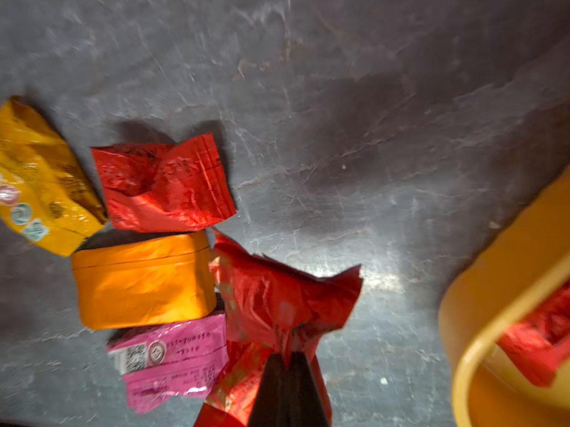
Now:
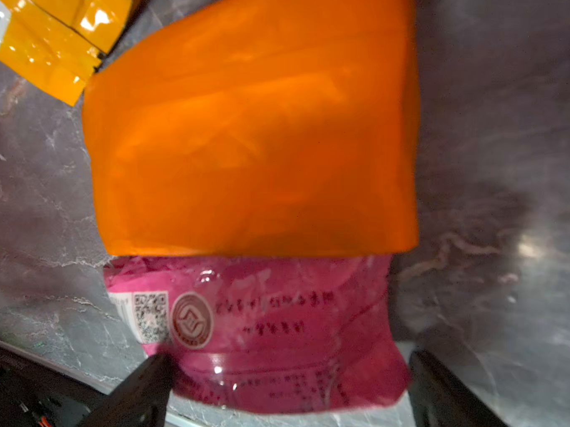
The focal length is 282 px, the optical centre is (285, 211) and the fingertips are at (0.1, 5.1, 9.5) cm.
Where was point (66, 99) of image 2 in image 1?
[62, 253]
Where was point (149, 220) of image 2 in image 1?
[112, 313]
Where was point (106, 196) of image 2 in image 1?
[91, 305]
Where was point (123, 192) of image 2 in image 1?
[100, 303]
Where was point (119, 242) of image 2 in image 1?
[98, 324]
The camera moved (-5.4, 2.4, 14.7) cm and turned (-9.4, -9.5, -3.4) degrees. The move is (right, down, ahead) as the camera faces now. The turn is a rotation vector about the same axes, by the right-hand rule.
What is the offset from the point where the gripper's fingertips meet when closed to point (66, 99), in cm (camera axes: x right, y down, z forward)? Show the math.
Match in image 1: (62, 253)
Lens distortion: small, but non-square pixels can throw off triangulation
Estimated depth ~ 11.0 cm
Right of the camera ~ -8.6 cm
Down from the camera ~ -4.1 cm
Offset = (right, down, depth) - fingertips = (-8.6, -4.1, 11.0) - (0.1, 5.1, 9.5) = (-8.7, -9.2, 1.5) cm
Between the fingers? no
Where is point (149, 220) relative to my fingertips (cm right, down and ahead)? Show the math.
Match in image 1: (112, 313)
Lens distortion: small, but non-square pixels can throw off triangulation
Estimated depth ~ 7.7 cm
Right of the camera = (x - centre x) * depth / focal length = (149 - 285) * 7.7 / 282 = -3.7 cm
Down from the camera = (y - centre y) * depth / focal length = (220 - 211) * 7.7 / 282 = 0.2 cm
Offset = (right, down, depth) - fingertips = (-3.7, 0.2, 7.7) - (0.1, 5.1, 9.5) = (-3.8, -4.9, -1.8) cm
Between the fingers? no
